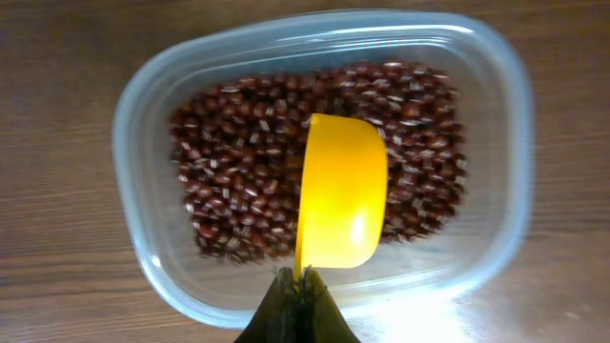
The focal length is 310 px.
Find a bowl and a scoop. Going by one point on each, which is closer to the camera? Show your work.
Bowl: pixel (443, 265), depth: about 20.8 cm
Scoop: pixel (344, 185), depth: about 10.3 cm
Compare the depths: 10.3 < 20.8
Closer to the camera: scoop
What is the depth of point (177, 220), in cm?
19.3
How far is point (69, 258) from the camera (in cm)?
19.3
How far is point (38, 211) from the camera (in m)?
0.187
